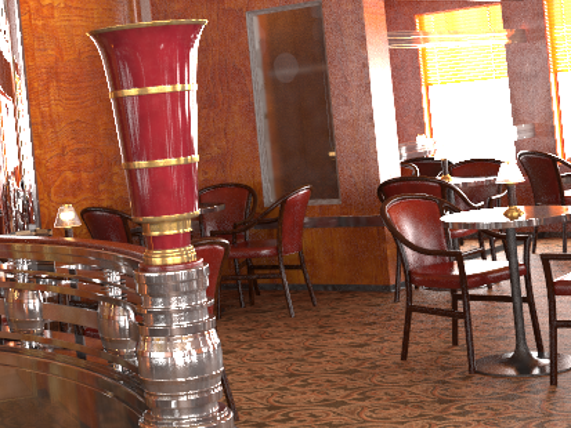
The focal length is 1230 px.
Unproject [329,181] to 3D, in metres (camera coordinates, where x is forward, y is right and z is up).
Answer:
(8.74, 0.31, 0.23)

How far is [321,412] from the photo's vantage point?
5396 millimetres

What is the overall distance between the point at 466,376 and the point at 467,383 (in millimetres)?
137

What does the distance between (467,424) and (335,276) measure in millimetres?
3779

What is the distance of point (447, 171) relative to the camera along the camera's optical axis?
853cm

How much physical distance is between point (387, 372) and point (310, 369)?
1.37 feet

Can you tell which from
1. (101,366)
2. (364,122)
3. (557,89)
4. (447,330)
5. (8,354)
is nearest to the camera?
(101,366)

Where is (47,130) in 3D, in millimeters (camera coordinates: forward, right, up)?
(8138, -1598, 560)

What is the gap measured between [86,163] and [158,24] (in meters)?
5.03

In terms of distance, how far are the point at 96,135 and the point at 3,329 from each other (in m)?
3.46

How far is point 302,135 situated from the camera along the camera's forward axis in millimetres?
8817

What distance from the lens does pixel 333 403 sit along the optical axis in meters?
5.53

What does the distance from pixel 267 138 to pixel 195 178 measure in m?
5.14

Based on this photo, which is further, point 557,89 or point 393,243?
point 557,89

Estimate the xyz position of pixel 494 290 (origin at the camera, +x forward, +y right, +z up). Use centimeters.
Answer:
(822, 135, -49)

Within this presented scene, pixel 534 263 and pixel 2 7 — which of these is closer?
pixel 2 7

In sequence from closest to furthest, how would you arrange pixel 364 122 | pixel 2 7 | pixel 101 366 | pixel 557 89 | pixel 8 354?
pixel 101 366 < pixel 8 354 < pixel 2 7 < pixel 364 122 < pixel 557 89

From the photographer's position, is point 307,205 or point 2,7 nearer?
point 2,7

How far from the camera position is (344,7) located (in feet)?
27.7

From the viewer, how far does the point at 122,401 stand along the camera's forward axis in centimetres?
449

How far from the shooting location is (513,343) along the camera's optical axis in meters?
6.51

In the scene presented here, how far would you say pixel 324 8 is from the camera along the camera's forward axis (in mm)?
8532

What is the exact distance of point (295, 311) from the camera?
8053 mm
